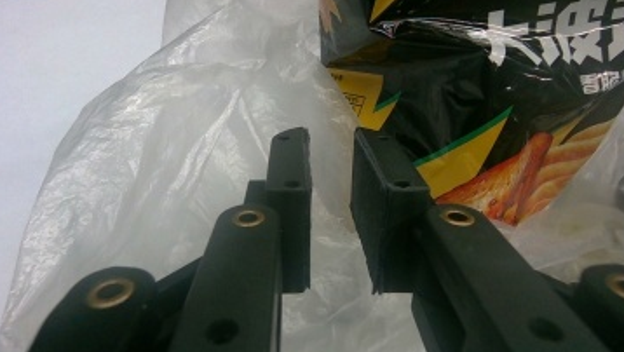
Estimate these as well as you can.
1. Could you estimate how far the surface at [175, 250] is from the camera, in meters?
0.168m
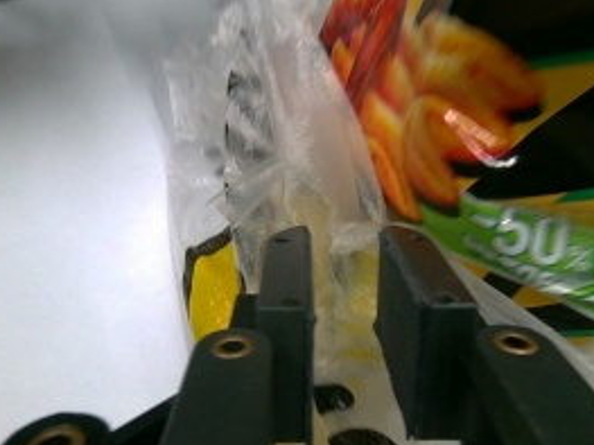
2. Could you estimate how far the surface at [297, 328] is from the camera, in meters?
0.075m
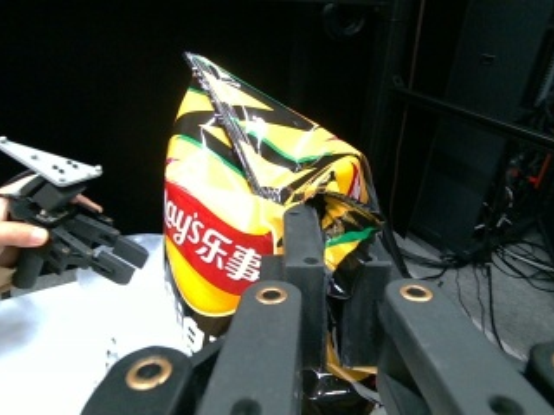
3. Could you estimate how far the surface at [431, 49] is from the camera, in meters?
1.234m
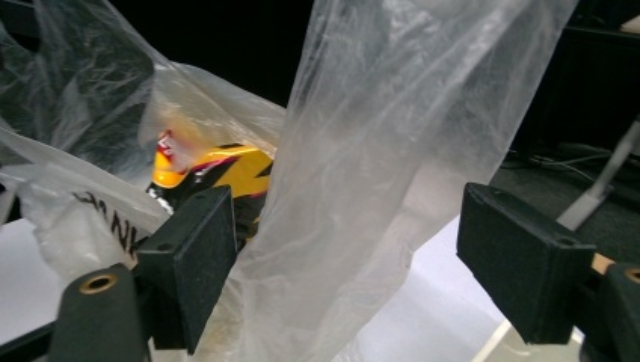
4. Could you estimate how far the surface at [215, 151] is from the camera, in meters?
0.223m
